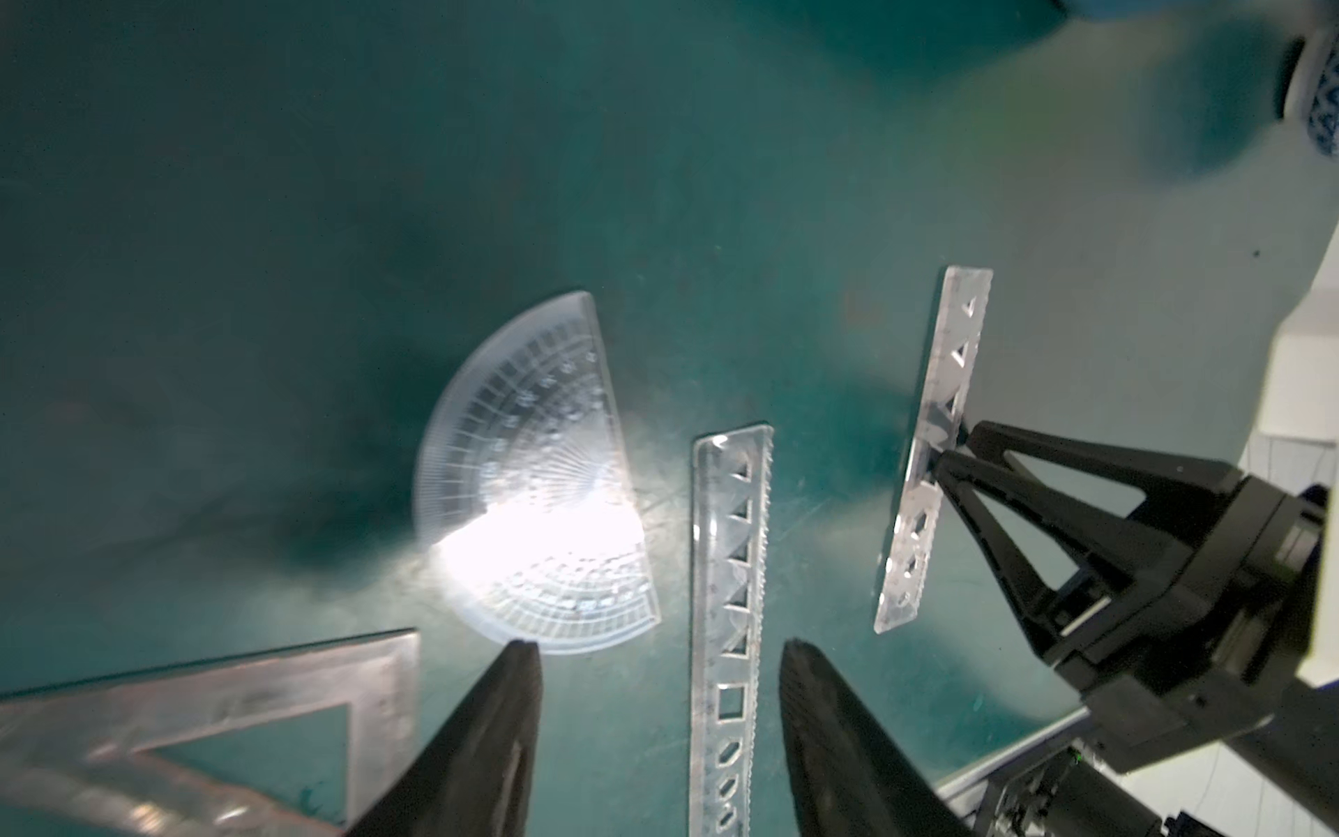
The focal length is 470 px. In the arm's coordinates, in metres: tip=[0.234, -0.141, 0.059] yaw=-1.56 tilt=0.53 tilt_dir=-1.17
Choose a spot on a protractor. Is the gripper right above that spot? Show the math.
Protractor: pixel (536, 479)
Where the gripper would land: (581, 548)
Error right in the picture ≈ -0.011 m
Error up in the picture ≈ 0.023 m
Picture right, in the arm's axes = (cos(yaw), sin(yaw)) = (cos(-1.56), sin(-1.56)) = (0.011, -1.000)
Picture up, in the arm's axes = (-sin(yaw), cos(yaw)) = (1.000, 0.011)
Move = error right × picture right + error up × picture up = -0.011 × (0.011, -1.000) + 0.023 × (1.000, 0.011) = (0.023, 0.011) m
Target = tip + move = (0.234, -0.141) + (0.023, 0.011) = (0.257, -0.130) m
Length of the move = √(0.023² + 0.011²) = 0.025 m
Lined up (within 0.02 m)? 0.025 ≥ 0.02, so no
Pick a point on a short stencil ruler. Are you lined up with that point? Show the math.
Short stencil ruler: pixel (949, 364)
Where the gripper would land: (581, 548)
Error right in the picture ≈ 0.165 m
Error up in the picture ≈ 0.035 m
Picture right, in the arm's axes = (cos(yaw), sin(yaw)) = (cos(-1.56), sin(-1.56)) = (0.011, -1.000)
Picture up, in the arm's axes = (-sin(yaw), cos(yaw)) = (1.000, 0.011)
Move = error right × picture right + error up × picture up = 0.165 × (0.011, -1.000) + 0.035 × (1.000, 0.011) = (0.037, -0.165) m
Target = tip + move = (0.234, -0.141) + (0.037, -0.165) = (0.271, -0.306) m
Length of the move = √(0.037² + (-0.165)²) = 0.169 m
Lined up (within 0.02 m)? 0.169 ≥ 0.02, so no
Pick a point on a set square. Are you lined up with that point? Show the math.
Set square: pixel (216, 697)
Where the gripper would land: (581, 548)
Error right in the picture ≈ -0.084 m
Error up in the picture ≈ -0.011 m
Picture right, in the arm's axes = (cos(yaw), sin(yaw)) = (cos(-1.56), sin(-1.56)) = (0.011, -1.000)
Picture up, in the arm's axes = (-sin(yaw), cos(yaw)) = (1.000, 0.011)
Move = error right × picture right + error up × picture up = -0.084 × (0.011, -1.000) + (-0.011) × (1.000, 0.011) = (-0.012, 0.084) m
Target = tip + move = (0.234, -0.141) + (-0.012, 0.084) = (0.222, -0.057) m
Length of the move = √((-0.012)² + 0.084²) = 0.085 m
Lined up (within 0.02 m)? 0.085 ≥ 0.02, so no
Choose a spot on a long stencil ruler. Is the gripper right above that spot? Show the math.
Long stencil ruler: pixel (731, 579)
Where the gripper would land: (581, 548)
Error right in the picture ≈ 0.055 m
Error up in the picture ≈ -0.028 m
Picture right, in the arm's axes = (cos(yaw), sin(yaw)) = (cos(-1.56), sin(-1.56)) = (0.011, -1.000)
Picture up, in the arm's axes = (-sin(yaw), cos(yaw)) = (1.000, 0.011)
Move = error right × picture right + error up × picture up = 0.055 × (0.011, -1.000) + (-0.028) × (1.000, 0.011) = (-0.027, -0.055) m
Target = tip + move = (0.234, -0.141) + (-0.027, -0.055) = (0.207, -0.196) m
Length of the move = √((-0.027)² + (-0.055)²) = 0.061 m
Lined up (within 0.02 m)? 0.061 ≥ 0.02, so no
